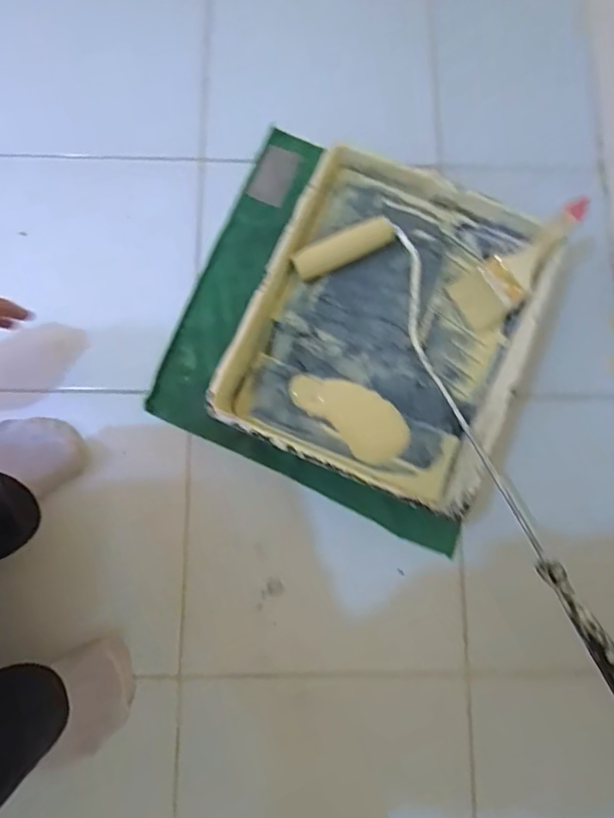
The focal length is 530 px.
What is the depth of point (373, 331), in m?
0.542
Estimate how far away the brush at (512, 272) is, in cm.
56.6
